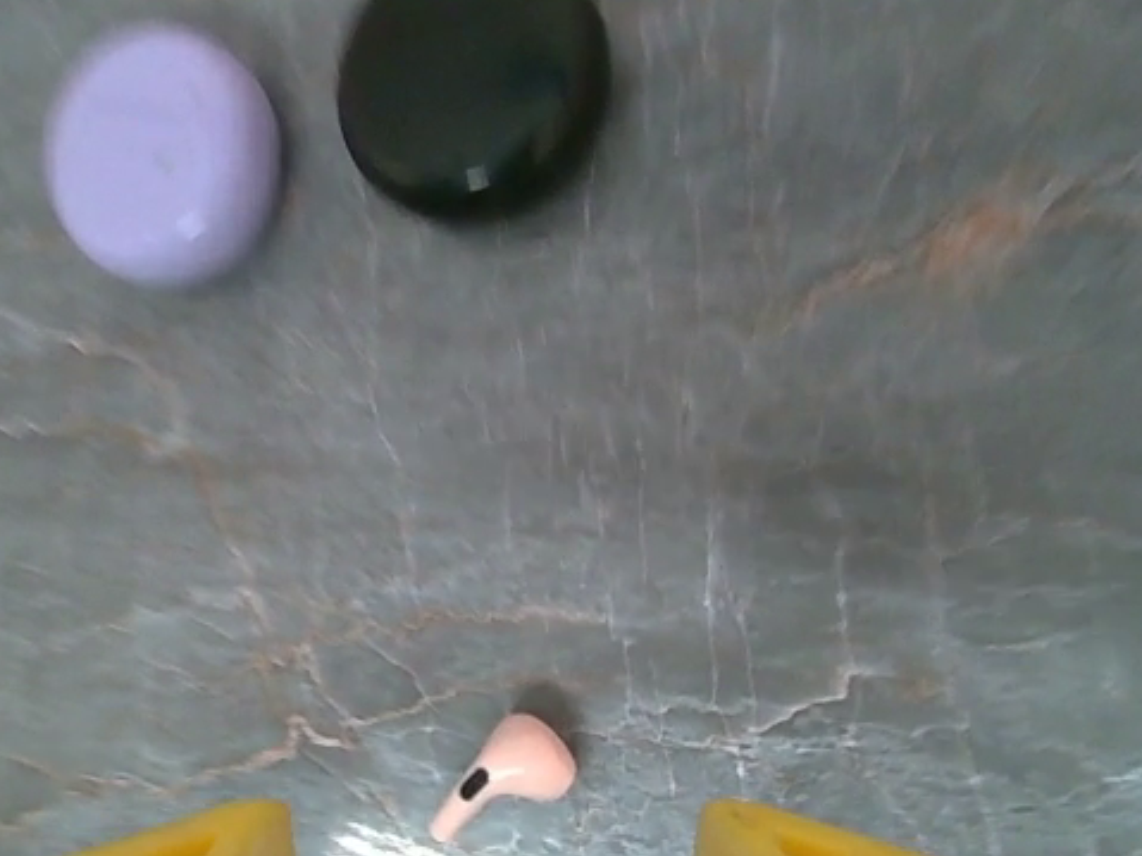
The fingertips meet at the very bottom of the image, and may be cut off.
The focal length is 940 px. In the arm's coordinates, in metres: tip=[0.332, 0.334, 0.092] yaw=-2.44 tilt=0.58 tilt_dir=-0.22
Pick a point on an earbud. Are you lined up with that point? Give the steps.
Earbud: at (525, 761)
Where the gripper would land: (654, 690)
Gap right in the image ≈ -0.020 m
Gap up in the image ≈ -0.012 m
Image right, in the arm's axes = (cos(yaw), sin(yaw)) = (cos(-2.44), sin(-2.44)) = (-0.764, -0.645)
Image up, in the arm's axes = (-sin(yaw), cos(yaw)) = (0.645, -0.764)
Move = gap right × image right + gap up × image up = -0.020 × (-0.764, -0.645) + (-0.012) × (0.645, -0.764) = (0.008, 0.022) m
New position = tip + move = (0.332, 0.334) + (0.008, 0.022) = (0.340, 0.356) m
Length of the move = √(0.008² + 0.022²) = 0.023 m
Lined up (within 0.02 m)? 0.023 ≥ 0.02, so no
